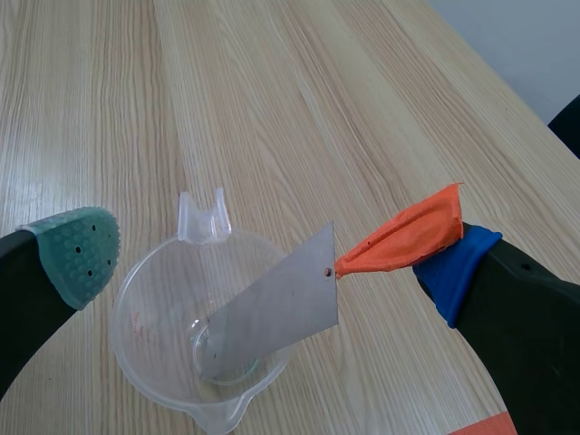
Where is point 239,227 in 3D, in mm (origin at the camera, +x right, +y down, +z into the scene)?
(-48, 11, 306)

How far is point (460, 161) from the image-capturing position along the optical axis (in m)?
0.368

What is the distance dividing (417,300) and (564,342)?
0.739ft

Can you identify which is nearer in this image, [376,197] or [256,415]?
[256,415]

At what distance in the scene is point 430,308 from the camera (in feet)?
0.909

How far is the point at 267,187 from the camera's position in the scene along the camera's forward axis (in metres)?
0.333

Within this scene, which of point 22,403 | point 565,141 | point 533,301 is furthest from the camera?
point 565,141

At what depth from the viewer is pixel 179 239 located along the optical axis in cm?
20.0

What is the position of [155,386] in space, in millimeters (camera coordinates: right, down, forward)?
(-65, 80, 164)

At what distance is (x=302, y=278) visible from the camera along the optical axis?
174mm

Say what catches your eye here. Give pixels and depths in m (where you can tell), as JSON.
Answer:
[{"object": "grey metal strip", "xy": [273, 317], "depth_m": 0.183}, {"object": "orange tag", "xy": [403, 239]}]

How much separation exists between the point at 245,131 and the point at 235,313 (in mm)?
214

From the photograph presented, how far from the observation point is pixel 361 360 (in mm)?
253

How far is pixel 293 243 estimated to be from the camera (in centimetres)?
30.2

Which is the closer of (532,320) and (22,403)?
(532,320)

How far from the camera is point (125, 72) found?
0.412 m

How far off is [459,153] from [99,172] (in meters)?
0.361

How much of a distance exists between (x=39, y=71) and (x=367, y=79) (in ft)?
1.268
